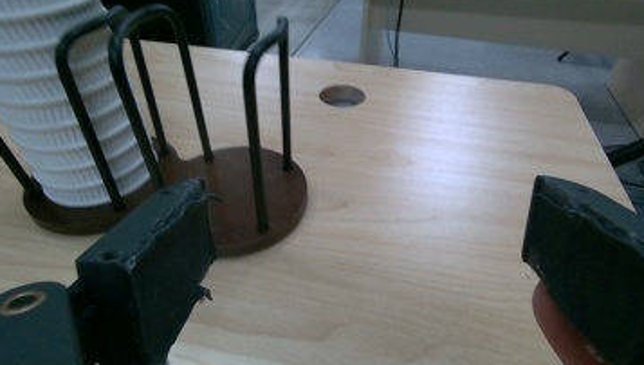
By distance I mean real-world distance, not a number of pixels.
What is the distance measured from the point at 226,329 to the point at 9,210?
0.196 meters

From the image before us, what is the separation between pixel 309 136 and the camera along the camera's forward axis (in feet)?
1.185

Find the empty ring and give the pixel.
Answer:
[255,188]

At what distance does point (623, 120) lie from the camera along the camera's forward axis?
1644mm

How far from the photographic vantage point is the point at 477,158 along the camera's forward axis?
33.6 cm

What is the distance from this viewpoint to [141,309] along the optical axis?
0.068 m

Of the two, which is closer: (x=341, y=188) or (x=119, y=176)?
(x=119, y=176)

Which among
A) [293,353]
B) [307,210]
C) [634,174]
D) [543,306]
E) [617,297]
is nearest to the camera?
[617,297]

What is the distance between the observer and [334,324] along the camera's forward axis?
0.219 meters

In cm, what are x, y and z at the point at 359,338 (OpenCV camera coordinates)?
(2.1, 8.4, 21.3)

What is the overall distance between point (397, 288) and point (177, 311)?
6.97 inches

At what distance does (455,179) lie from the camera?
31.4 centimetres

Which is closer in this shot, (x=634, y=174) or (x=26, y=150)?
(x=26, y=150)

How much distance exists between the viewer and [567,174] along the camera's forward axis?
319mm

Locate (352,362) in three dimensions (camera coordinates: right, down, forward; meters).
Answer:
(0.016, 0.093, 0.203)

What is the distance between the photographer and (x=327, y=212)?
0.940ft

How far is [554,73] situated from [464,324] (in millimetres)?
2196

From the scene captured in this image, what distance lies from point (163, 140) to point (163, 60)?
220 millimetres
